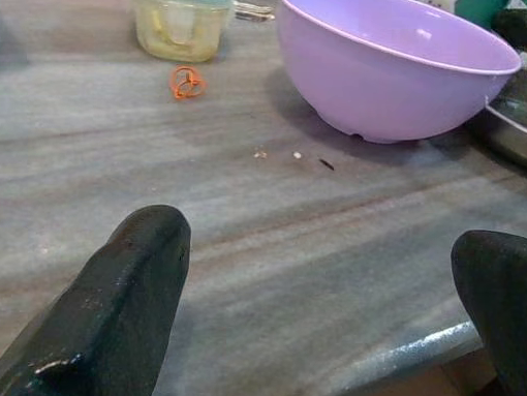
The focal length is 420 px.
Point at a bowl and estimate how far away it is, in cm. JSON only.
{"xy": [396, 55], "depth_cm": 19.0}
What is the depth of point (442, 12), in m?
0.29
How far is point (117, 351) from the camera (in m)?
0.06
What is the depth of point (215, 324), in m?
0.14
